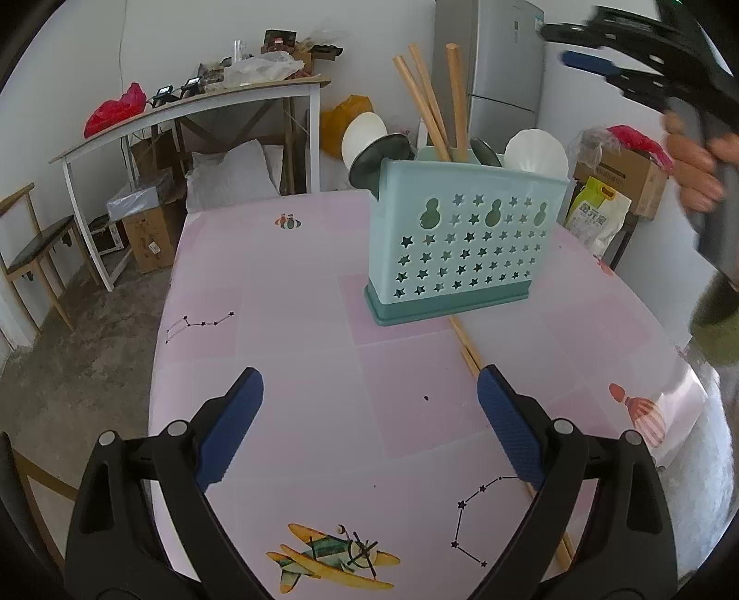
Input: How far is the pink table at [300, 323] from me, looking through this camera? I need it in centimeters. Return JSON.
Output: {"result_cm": 24.7}
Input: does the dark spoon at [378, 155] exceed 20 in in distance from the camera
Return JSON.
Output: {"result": false}
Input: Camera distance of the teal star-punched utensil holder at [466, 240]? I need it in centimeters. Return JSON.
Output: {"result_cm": 21.9}
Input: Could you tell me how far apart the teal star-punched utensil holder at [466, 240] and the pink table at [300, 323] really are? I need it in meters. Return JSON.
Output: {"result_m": 0.159}
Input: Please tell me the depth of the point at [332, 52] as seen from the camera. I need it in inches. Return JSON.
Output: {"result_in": 53.5}
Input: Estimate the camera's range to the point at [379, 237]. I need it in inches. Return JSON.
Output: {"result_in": 8.5}
